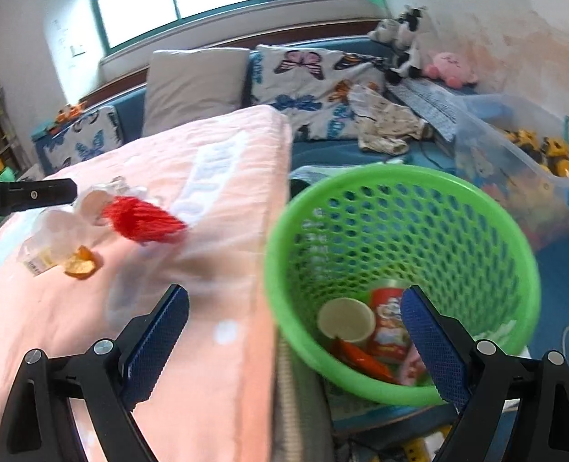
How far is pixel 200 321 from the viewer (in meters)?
0.233

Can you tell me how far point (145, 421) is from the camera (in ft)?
0.546

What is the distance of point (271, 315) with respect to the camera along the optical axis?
22.5 centimetres

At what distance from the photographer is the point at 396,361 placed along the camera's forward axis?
1.119 feet

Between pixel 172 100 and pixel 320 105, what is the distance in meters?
0.662

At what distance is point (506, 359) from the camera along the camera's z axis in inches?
2.25

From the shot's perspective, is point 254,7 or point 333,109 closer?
point 333,109

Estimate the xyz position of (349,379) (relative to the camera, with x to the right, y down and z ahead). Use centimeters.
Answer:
(4.2, 9.9, 16.6)

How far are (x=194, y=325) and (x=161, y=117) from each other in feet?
3.923

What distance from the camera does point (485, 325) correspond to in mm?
244

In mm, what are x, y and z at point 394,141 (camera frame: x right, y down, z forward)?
(386, -312, 907)

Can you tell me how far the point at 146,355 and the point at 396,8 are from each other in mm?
1780

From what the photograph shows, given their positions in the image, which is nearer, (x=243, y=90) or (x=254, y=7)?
(x=243, y=90)

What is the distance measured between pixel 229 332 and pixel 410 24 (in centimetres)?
128.3

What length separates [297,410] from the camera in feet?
0.563

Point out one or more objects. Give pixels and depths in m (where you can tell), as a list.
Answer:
- basket [402, 391]: 0.153 m
- net [140, 219]

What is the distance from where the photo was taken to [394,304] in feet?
1.233

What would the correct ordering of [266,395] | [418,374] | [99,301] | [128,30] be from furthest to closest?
[128,30] > [418,374] > [99,301] > [266,395]
